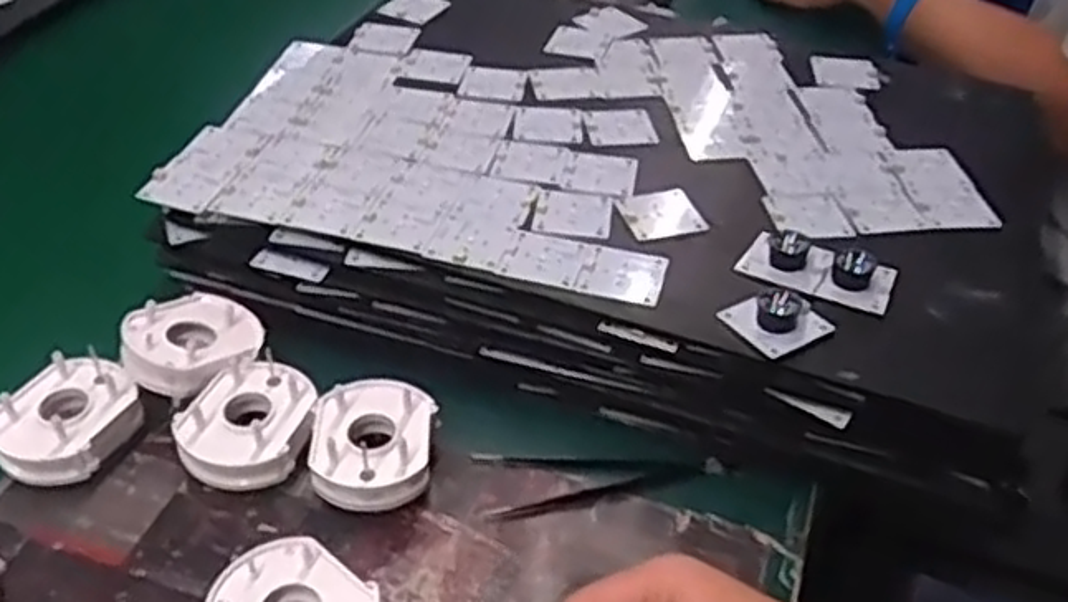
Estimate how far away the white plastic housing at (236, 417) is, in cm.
51.8
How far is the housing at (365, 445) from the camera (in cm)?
51.1
